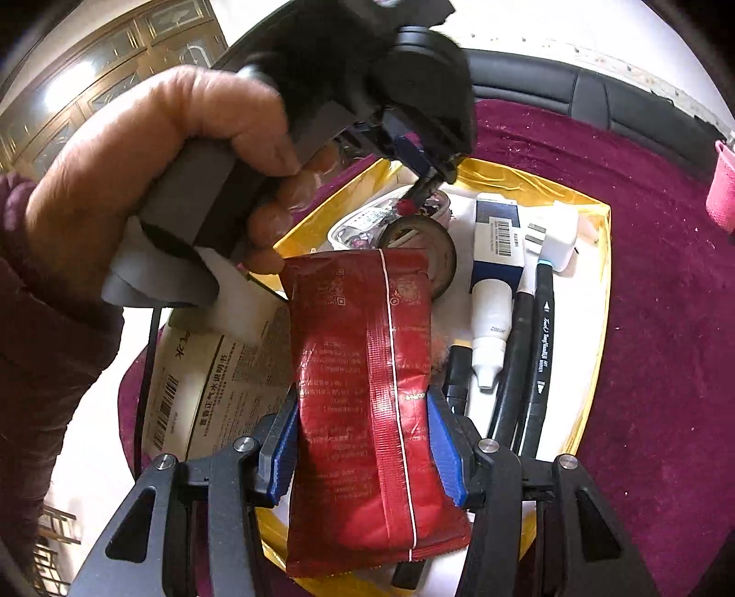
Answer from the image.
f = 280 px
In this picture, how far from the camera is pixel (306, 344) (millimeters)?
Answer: It's 111 millimeters away.
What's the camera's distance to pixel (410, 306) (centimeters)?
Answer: I'd say 11.9 centimeters.
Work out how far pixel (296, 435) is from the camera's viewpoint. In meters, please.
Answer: Roughly 0.098 meters from the viewpoint.
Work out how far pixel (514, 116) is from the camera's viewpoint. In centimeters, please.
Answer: I'd say 39.0 centimeters.
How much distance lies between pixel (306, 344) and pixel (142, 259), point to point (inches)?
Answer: 2.7 inches or so.
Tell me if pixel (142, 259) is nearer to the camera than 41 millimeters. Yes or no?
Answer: No.
